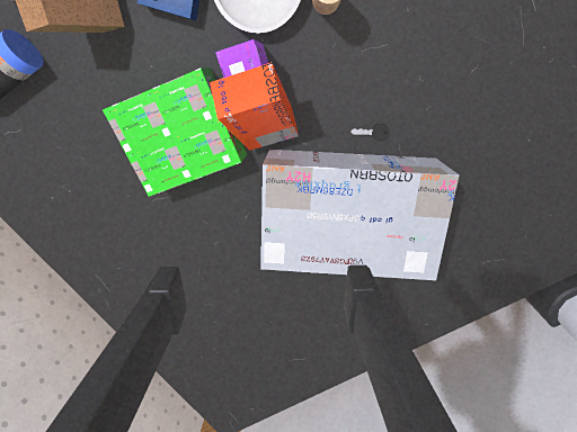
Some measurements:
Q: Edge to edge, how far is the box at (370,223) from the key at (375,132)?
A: 20 mm
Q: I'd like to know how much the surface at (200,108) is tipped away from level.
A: 0 deg
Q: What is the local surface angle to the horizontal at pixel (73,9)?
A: 66 deg
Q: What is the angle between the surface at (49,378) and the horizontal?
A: 90 deg
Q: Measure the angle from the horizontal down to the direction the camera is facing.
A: 68 deg
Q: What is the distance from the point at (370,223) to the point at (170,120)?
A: 265 mm
